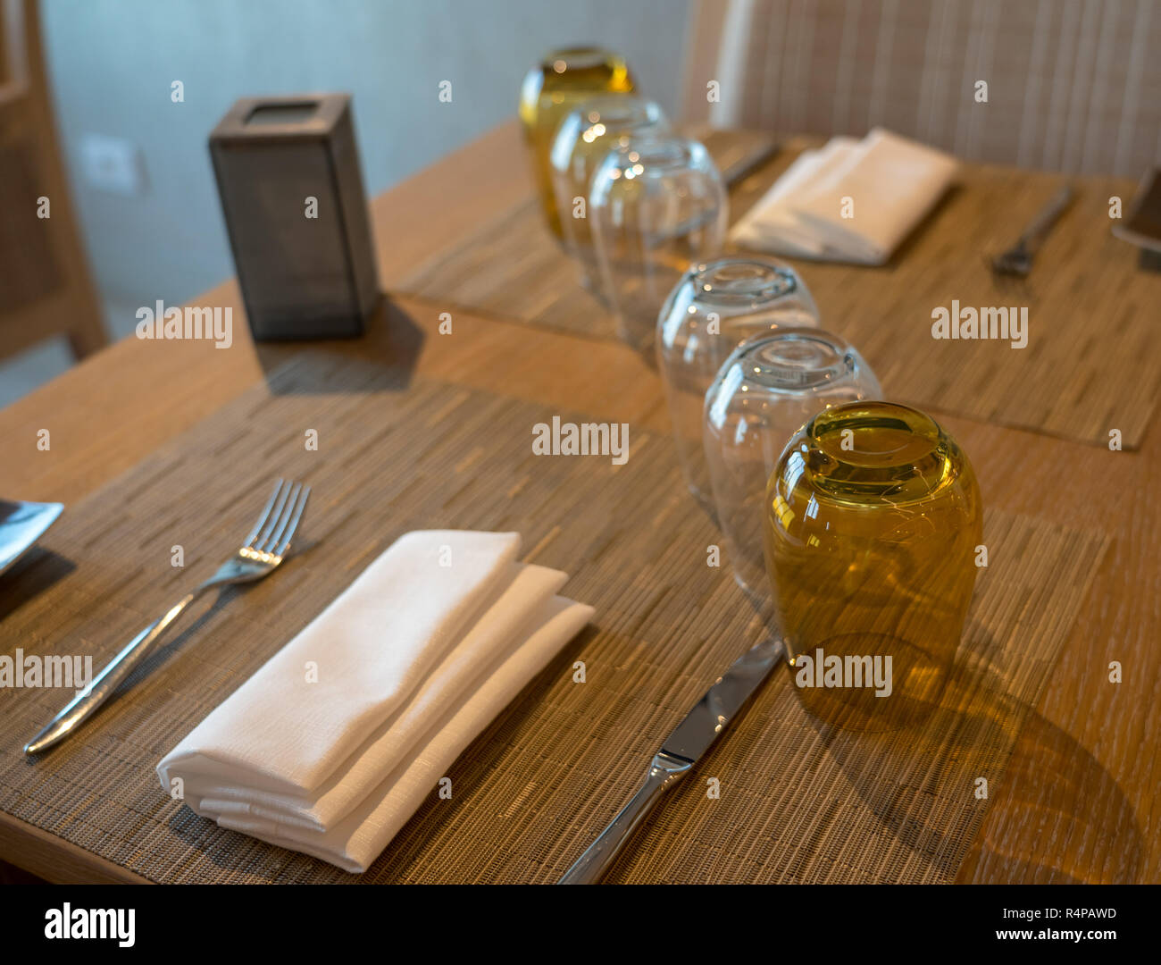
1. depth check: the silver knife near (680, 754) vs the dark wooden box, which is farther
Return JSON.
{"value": "dark wooden box"}
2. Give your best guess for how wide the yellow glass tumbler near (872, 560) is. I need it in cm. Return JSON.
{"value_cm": 7.3}
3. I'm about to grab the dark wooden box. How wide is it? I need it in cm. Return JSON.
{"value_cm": 7.3}
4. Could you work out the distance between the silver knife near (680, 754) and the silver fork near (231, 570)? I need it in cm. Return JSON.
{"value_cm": 21.6}
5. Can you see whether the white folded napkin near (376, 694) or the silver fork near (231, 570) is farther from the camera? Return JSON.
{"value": "silver fork"}
